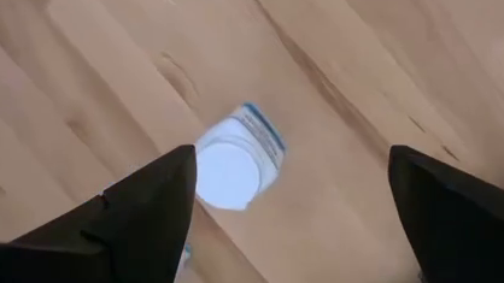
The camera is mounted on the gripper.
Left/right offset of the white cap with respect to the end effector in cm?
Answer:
Roughly 2.7 cm to the left for the white cap.
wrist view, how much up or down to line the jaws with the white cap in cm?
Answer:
6.0 cm down.
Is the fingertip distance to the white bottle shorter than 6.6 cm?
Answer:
nope
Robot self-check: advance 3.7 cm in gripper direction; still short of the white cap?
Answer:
yep
